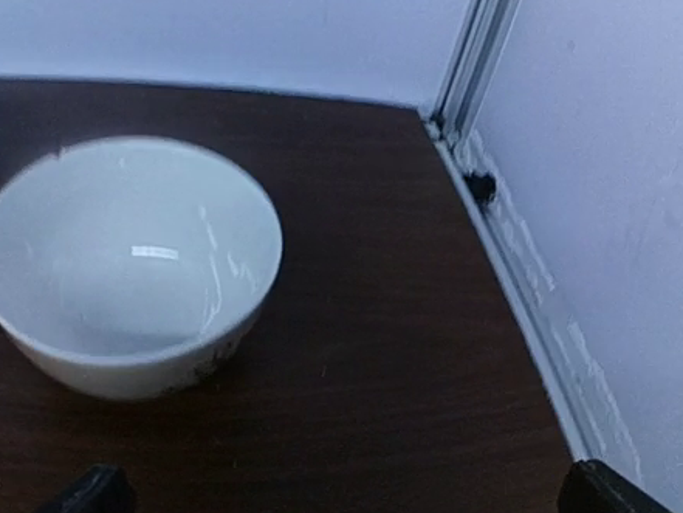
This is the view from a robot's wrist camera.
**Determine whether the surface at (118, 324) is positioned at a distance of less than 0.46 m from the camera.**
yep

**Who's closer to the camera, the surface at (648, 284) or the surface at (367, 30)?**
the surface at (648, 284)

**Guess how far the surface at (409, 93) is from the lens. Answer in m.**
approximately 0.467 m

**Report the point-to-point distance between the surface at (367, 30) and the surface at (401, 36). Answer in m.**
approximately 0.031 m

